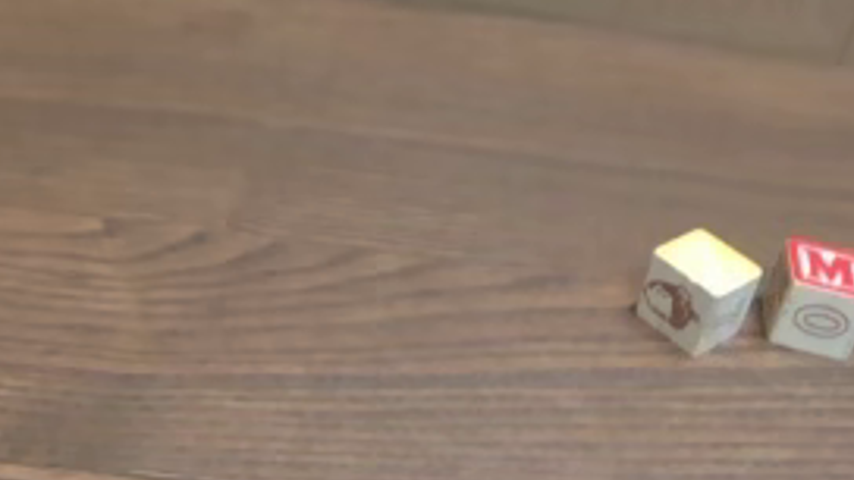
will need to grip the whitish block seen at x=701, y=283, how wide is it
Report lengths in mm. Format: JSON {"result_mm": 41}
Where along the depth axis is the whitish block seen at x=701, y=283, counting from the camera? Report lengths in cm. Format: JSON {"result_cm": 36.2}
